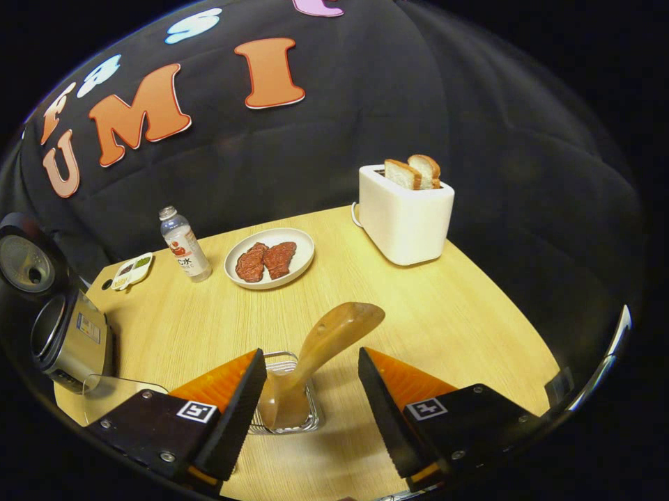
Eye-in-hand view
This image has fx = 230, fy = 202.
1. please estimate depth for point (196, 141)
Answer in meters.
Point (196, 141) sits about 0.447 m away.
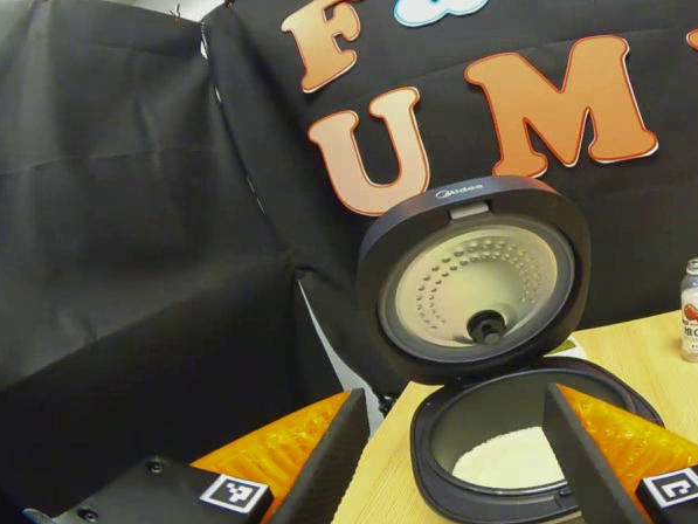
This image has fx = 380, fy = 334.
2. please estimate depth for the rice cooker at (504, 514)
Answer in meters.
The rice cooker at (504, 514) sits about 0.208 m away.
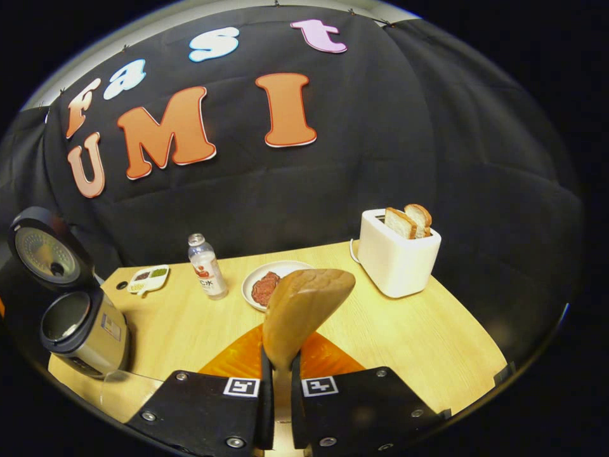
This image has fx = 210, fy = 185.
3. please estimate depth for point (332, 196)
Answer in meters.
Point (332, 196) sits about 0.644 m away.
